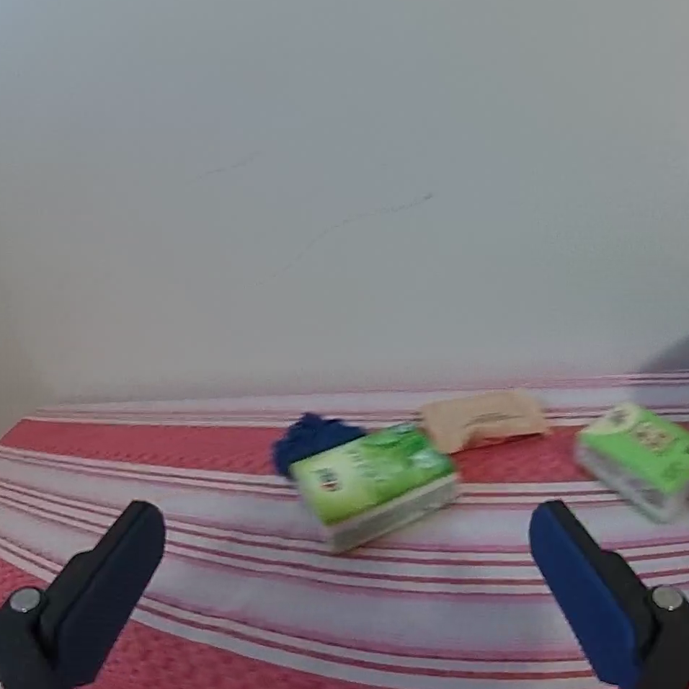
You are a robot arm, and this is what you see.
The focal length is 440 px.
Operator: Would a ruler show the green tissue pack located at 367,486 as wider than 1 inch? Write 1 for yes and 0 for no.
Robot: 1
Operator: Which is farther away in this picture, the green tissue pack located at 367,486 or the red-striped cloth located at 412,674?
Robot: the green tissue pack
